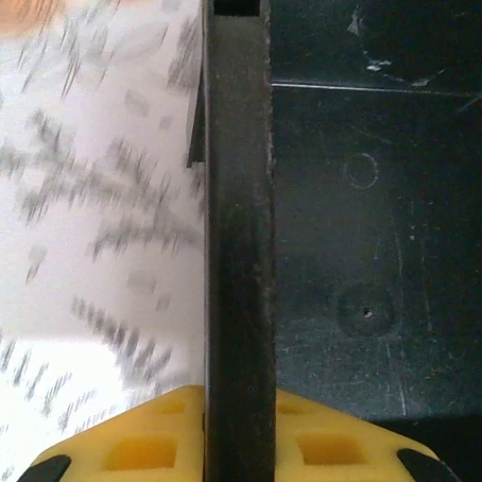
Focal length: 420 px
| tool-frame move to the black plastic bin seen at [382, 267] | right: 0.05 meters, up: 0.01 meters, forward: 0.05 meters |
